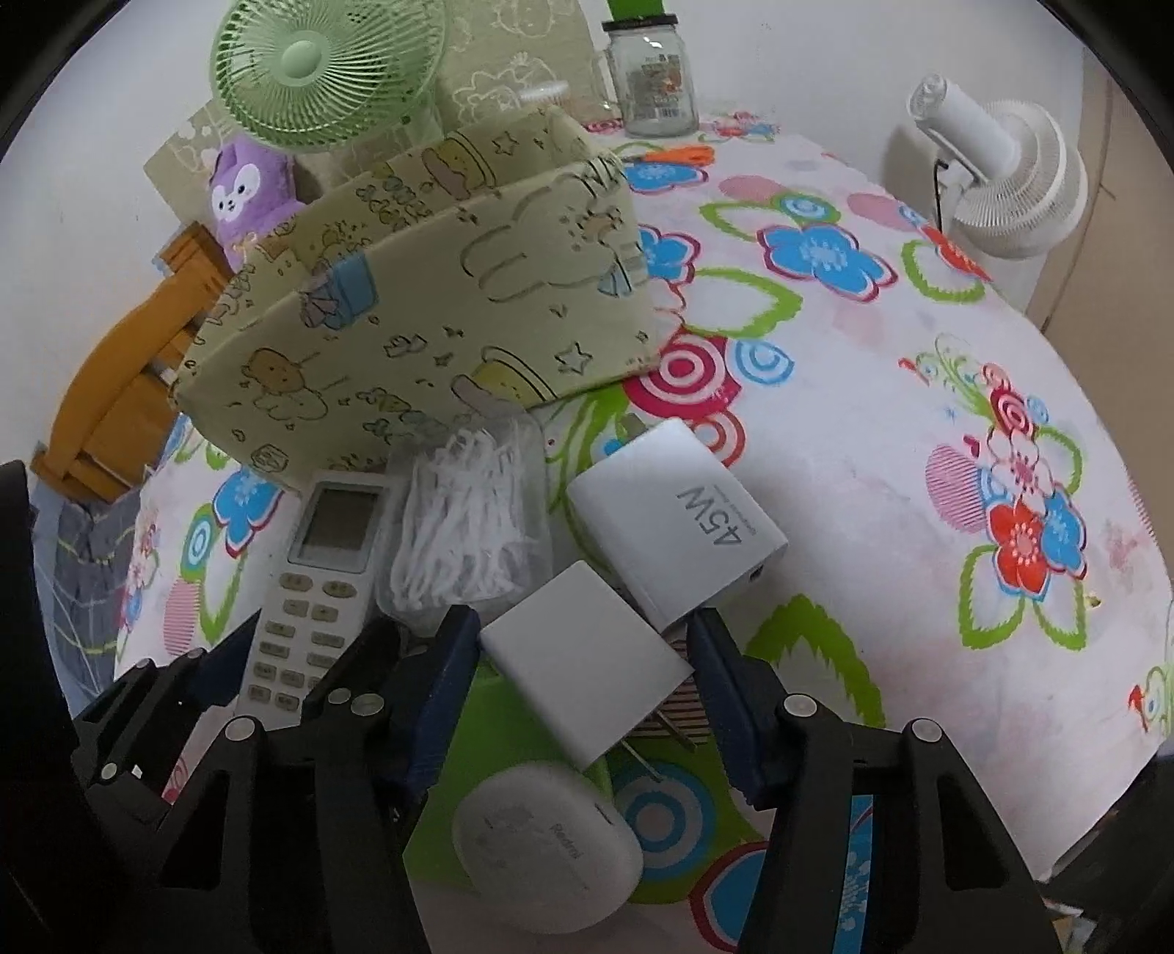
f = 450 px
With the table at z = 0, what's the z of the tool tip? 1.6 centimetres
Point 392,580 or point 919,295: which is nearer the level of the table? point 919,295
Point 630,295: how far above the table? 4.5 centimetres
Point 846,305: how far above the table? 0.0 centimetres
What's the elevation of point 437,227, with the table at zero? 9.6 centimetres
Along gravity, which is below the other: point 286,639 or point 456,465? point 456,465
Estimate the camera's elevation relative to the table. 14.4 centimetres
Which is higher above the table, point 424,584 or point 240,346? point 240,346
